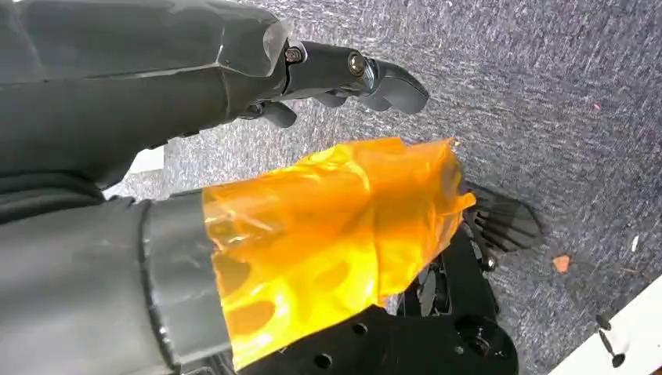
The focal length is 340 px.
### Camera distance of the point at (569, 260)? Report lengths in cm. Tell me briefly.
From the lens, the point at (569, 260) is about 53.9 cm away.

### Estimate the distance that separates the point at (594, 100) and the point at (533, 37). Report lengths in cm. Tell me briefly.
From the point at (594, 100) to the point at (533, 37) it is 13.1 cm.

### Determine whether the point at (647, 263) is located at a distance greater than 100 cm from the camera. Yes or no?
No

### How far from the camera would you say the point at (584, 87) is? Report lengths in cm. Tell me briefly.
The estimated depth of the point at (584, 87) from the camera is 48.1 cm.

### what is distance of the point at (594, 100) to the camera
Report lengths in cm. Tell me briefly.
The distance from the camera to the point at (594, 100) is 47.7 cm.

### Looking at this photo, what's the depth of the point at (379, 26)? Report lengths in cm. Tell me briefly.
The point at (379, 26) lies at roughly 66.0 cm from the camera.

